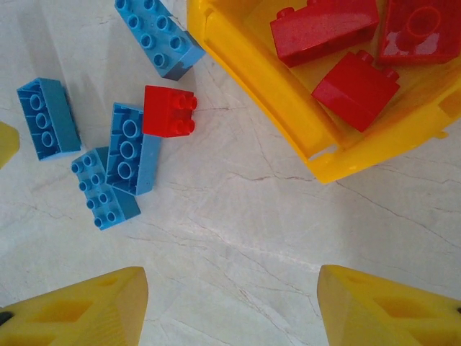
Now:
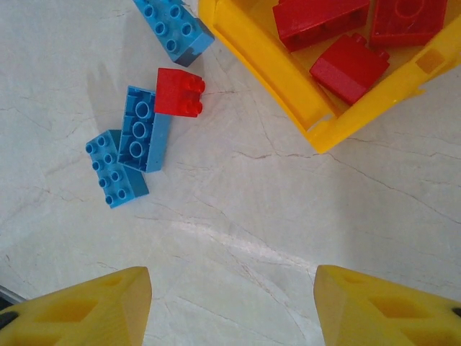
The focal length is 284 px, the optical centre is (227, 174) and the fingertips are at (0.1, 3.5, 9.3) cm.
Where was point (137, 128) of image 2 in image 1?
[125, 148]
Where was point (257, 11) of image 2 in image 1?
[252, 19]
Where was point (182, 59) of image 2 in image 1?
[171, 74]
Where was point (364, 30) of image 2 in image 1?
[370, 45]
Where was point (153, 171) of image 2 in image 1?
[143, 193]
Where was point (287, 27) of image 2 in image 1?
[286, 44]
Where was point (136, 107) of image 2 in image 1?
[123, 125]
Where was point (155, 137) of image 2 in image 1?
[144, 158]
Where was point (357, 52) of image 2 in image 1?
[364, 75]
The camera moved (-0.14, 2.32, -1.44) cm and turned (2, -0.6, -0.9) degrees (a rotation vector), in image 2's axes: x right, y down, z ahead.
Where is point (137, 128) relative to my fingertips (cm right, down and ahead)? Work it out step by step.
In image 1: (125, 148)
Lens distortion: small
Corrected for the turn = (125, 148) rotated by (-2, 0.6, 0.9) degrees = (129, 156)
Disparity in y = 156 - 128 = 28 px
Pixels from centre = 156 - 174 = -18 px
Depth = (focal length * move down - pixels from centre * move ahead) / disparity = (284 * 2.32 - (-18) * (-1.44)) / 28 = (658.88 - 25.92) / 28 = 632.96 / 28 = 22.6 cm
Right of the camera = (x - centre x) * depth / focal length = (137 - 227) * 22.6 / 284 = -7.2 cm
Down from the camera = (y - centre y) * depth / focal length = (128 - 174) * 22.6 / 284 = -3.7 cm
From the fingertips = (right, down, depth) - fingertips = (-7.2, -3.7, 22.6) - (0.1, 3.5, 9.3) = (-7.3, -7.2, 13.3) cm
Would closing now pinch that exact spot? no
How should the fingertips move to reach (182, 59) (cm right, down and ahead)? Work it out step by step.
In image 1: (171, 74)
Lens distortion: small
Corrected for the turn = (171, 74) rotated by (-2, 0.6, 0.9) degrees = (176, 84)
Disparity in y = 84 - 59 = 25 px
Pixels from centre = 84 - 174 = -90 px
Depth = (focal length * move down - pixels from centre * move ahead) / disparity = (284 * 2.32 - (-90) * (-1.44)) / 25 = (658.88 - 129.6) / 25 = 529.28 / 25 = 21.2 cm
Right of the camera = (x - centre x) * depth / focal length = (182 - 227) * 21.2 / 284 = -3.4 cm
Down from the camera = (y - centre y) * depth / focal length = (59 - 174) * 21.2 / 284 = -8.6 cm
From the fingertips = (right, down, depth) - fingertips = (-3.4, -8.6, 21.2) - (0.1, 3.5, 9.3) = (-3.5, -12.1, 11.9) cm
Would closing now pinch that exact spot? no
